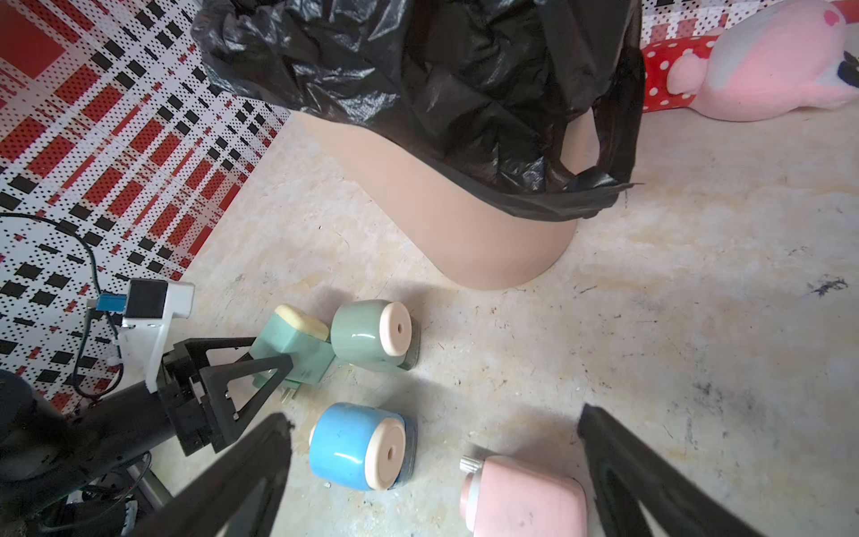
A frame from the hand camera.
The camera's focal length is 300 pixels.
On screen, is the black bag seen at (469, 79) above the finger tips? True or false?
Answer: true
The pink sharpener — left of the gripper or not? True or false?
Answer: false
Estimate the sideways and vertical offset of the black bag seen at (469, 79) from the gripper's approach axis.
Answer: right 1.6 cm / up 9.7 cm
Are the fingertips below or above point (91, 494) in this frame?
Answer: above
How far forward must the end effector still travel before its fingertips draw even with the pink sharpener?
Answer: 4.6 cm
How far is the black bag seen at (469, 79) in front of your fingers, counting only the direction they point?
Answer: 9.4 cm
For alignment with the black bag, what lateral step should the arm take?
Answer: right 1.6 cm
